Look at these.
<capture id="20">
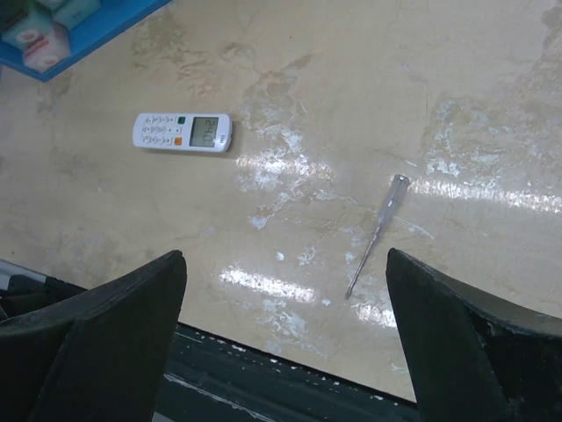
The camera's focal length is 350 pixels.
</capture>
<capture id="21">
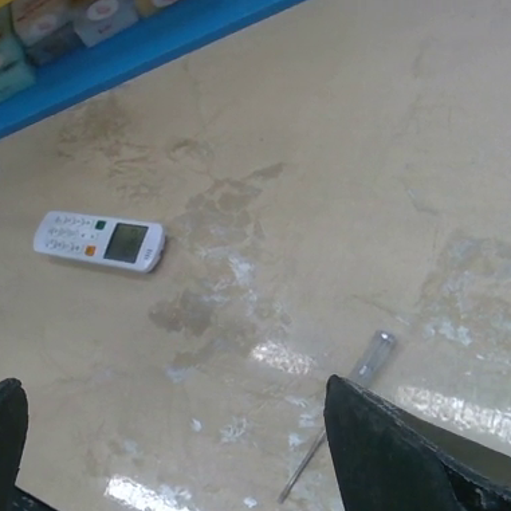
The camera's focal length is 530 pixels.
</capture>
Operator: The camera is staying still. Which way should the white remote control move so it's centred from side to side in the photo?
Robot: Right
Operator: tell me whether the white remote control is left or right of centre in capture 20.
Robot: Left
